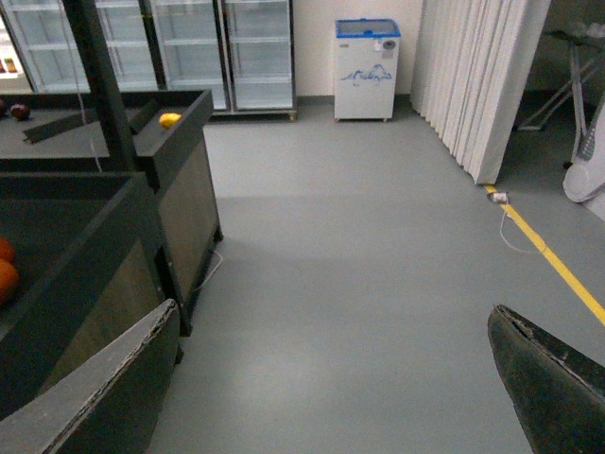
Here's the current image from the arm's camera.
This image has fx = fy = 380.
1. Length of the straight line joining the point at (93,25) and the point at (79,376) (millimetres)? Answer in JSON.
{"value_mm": 989}
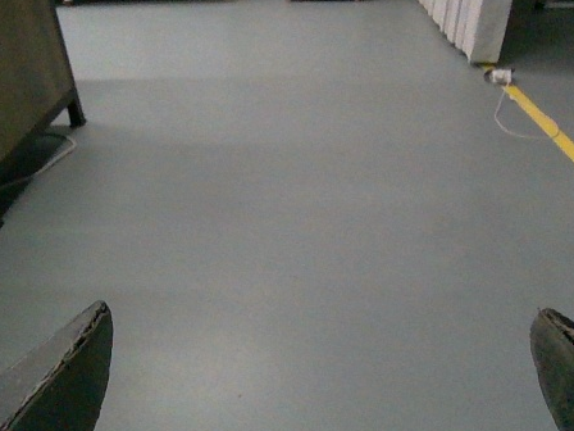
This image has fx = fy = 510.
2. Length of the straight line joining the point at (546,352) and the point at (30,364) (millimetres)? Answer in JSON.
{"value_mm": 90}
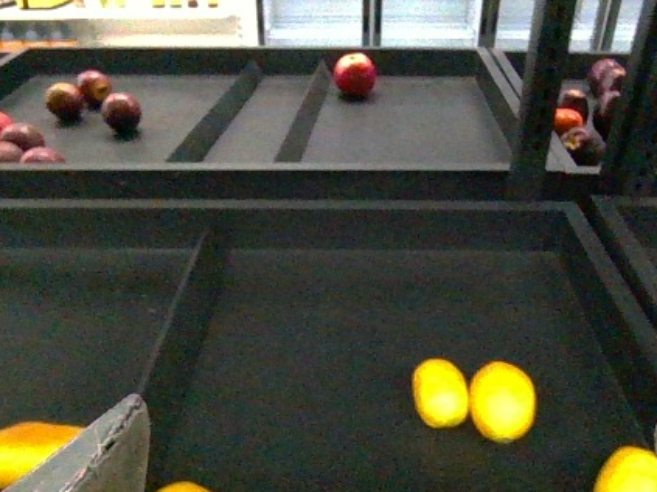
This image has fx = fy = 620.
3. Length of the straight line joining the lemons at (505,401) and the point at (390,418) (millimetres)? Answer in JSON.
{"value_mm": 123}
